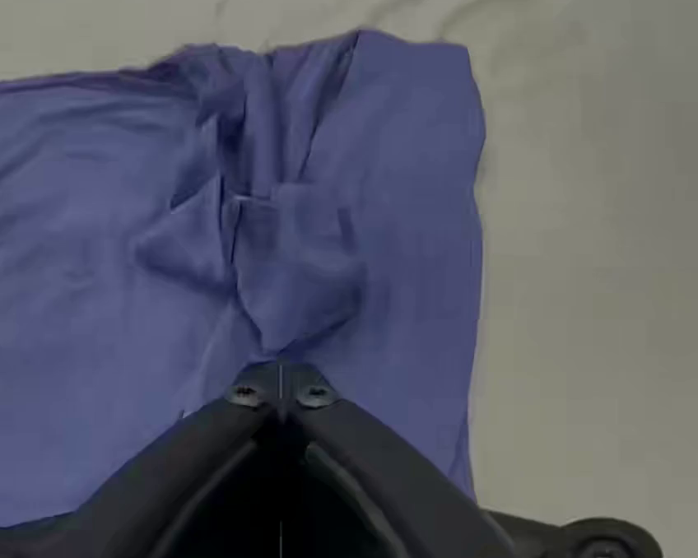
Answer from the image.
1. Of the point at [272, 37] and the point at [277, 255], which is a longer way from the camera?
The farther one is the point at [272, 37].
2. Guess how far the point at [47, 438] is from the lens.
Around 21.4 cm.
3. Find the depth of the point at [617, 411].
22.5 cm.
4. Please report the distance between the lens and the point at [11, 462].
Close to 20.6 cm.
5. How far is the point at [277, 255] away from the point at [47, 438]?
They're about 16.5 cm apart.
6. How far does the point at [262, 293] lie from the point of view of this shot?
Close to 24.5 cm.
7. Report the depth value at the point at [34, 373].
About 22.7 cm from the camera.
